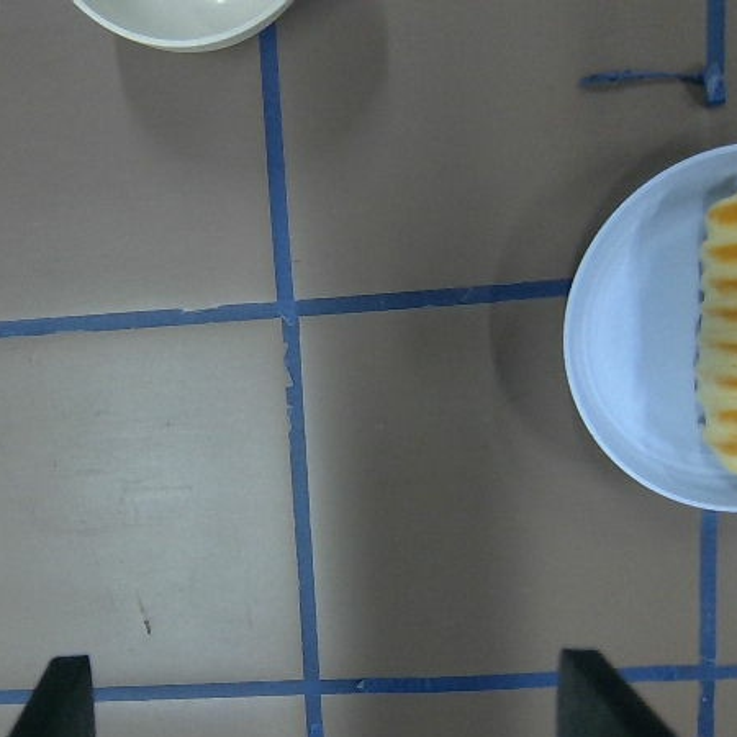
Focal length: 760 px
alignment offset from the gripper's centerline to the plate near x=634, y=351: Right by 20.4cm, then up by 5.3cm.
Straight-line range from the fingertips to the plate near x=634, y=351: 35.4cm.
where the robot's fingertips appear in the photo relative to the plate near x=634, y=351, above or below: Below.
